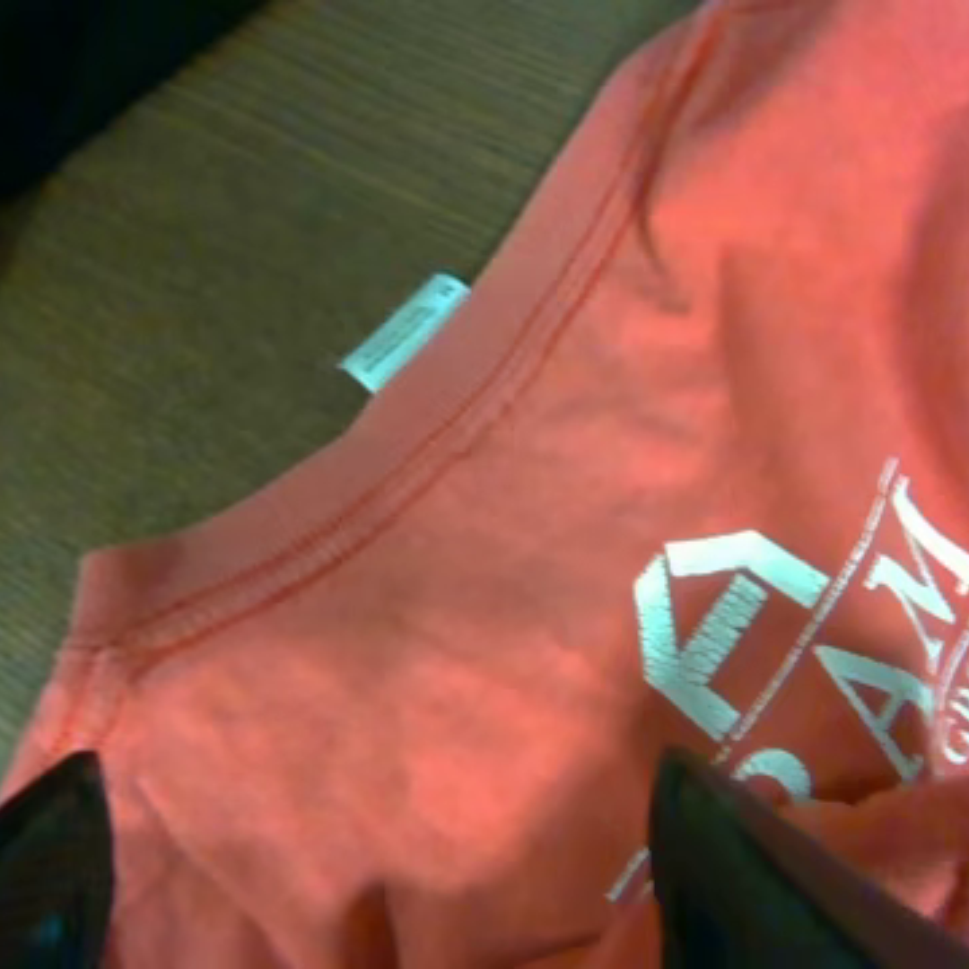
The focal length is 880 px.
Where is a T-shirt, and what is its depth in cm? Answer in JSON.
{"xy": [776, 507], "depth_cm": 17.0}
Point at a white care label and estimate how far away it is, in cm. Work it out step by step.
Pixel: (399, 337)
Edges: (359, 378), (456, 281)
Size in the image = √((456 − 359)² + (378 − 281)²) = 137 px
Physical size ≈ 3.2 cm
Distance from the camera = focal length × physical size / size in the image = 880 × 3.2 / 137 = 20.6 cm
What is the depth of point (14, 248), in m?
0.214
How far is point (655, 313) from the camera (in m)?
0.184
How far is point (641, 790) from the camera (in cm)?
15.9
